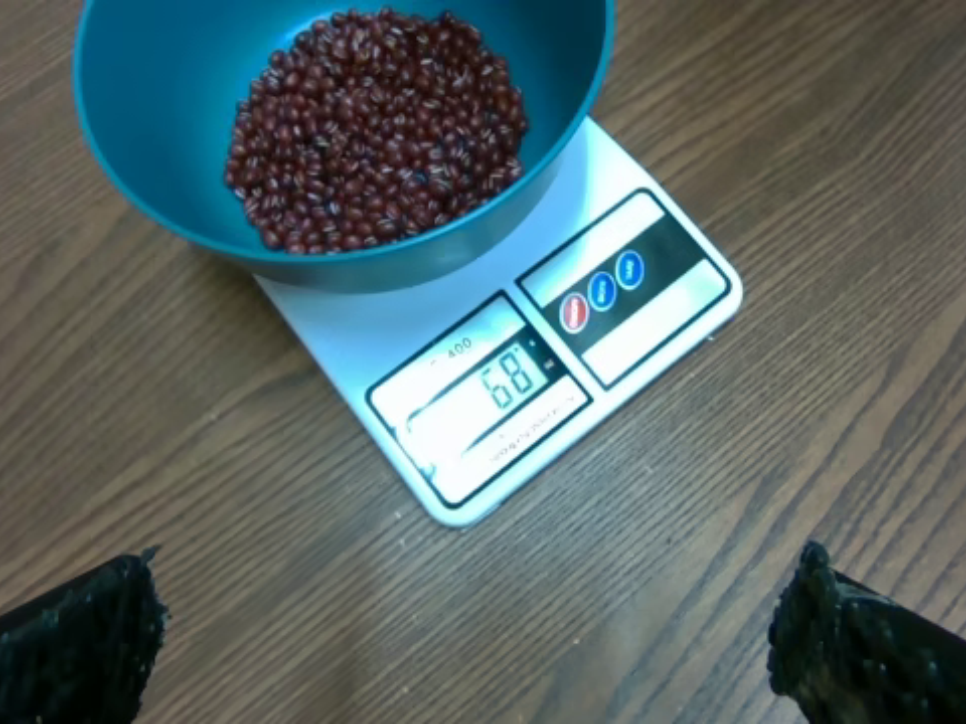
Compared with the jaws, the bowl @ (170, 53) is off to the left.
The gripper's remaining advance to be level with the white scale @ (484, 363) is 15.4 cm.
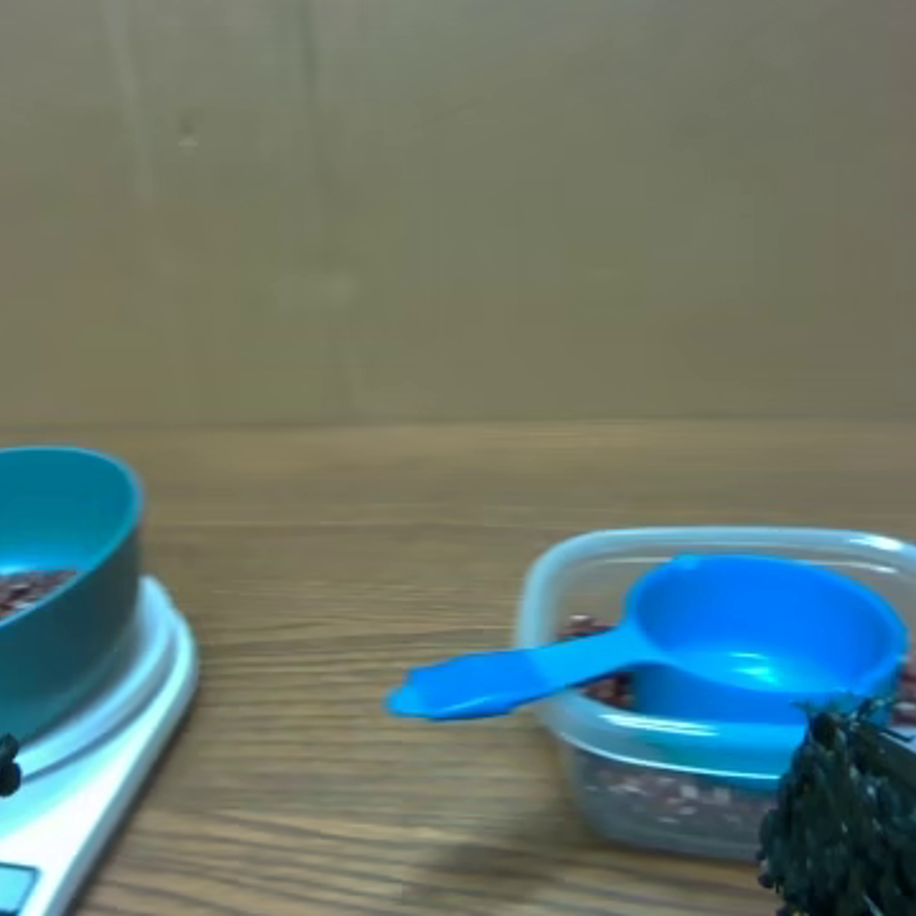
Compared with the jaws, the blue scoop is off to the right.
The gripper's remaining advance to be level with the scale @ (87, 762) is 16.8 cm.
